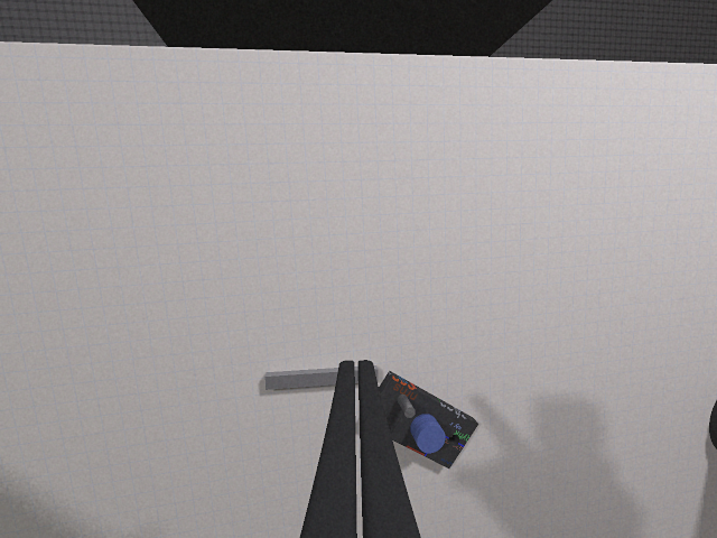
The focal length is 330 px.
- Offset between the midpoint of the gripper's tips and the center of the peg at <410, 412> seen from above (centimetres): 10
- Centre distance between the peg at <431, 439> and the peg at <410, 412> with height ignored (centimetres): 3
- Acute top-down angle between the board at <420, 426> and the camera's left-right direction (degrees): 33
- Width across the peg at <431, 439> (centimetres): 2
